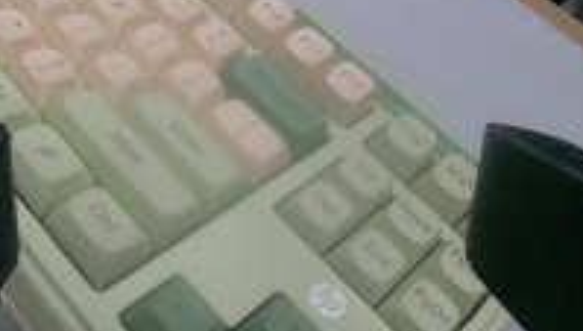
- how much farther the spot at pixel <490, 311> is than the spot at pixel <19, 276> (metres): 0.048
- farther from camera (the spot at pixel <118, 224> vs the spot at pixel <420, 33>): spot at pixel <420, 33>
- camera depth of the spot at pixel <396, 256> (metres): 0.181
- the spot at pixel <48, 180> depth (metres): 0.148
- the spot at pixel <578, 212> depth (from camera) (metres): 0.087
